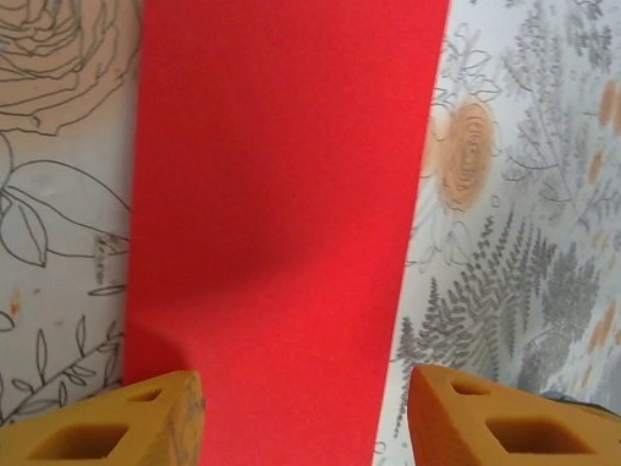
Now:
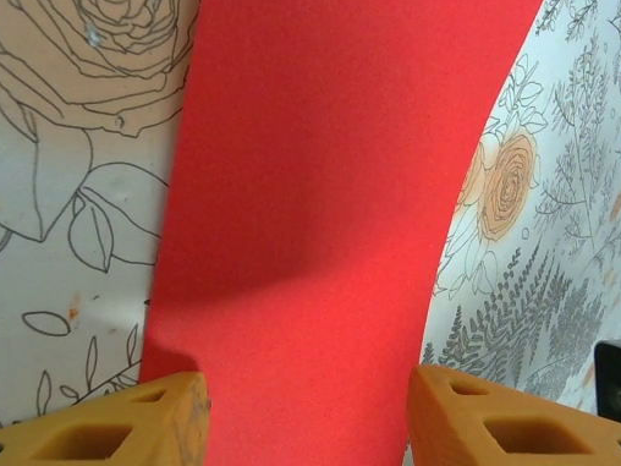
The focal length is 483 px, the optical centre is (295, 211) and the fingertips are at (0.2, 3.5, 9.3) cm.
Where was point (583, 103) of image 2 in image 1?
[538, 67]
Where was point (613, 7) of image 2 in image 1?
out of view
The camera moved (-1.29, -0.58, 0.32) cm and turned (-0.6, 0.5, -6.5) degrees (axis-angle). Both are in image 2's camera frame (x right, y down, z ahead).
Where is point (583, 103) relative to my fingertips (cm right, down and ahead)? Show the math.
Match in image 1: (538, 67)
Lens distortion: small
With the camera's turn undone = (538, 67) rotated by (0.6, -0.5, 6.5) degrees = (548, 90)
Disparity in x = 548 - 583 = -35 px
Pixels from centre = 548 - 295 = 253 px
Depth = (focal length * move right - pixels from centre * move ahead) / disparity = (483 * (-1.29) - 253 * 0.32) / (-35) = (-623.07 - 80.96) / (-35) = -704.03 / (-35) = 20.1 cm
Right of the camera ≈ 12.1 cm
Down from the camera ≈ -4.6 cm
From the fingertips = (right, down, depth) - fingertips = (12.1, -4.6, 20.1) - (0.2, 3.5, 9.3) = (11.9, -8.1, 10.8) cm
Between the fingers? no
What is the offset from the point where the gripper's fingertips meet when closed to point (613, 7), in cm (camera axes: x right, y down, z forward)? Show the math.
Match in image 1: out of view, so can't triangulate
Estimated depth ≈ 19.0 cm
Right of the camera ≈ 12.7 cm
Down from the camera ≈ -8.1 cm
From the fingertips = (right, down, depth) - fingertips = (12.7, -8.1, 19.0) - (0.2, 3.5, 9.3) = (12.5, -11.6, 9.7) cm
Between the fingers? no
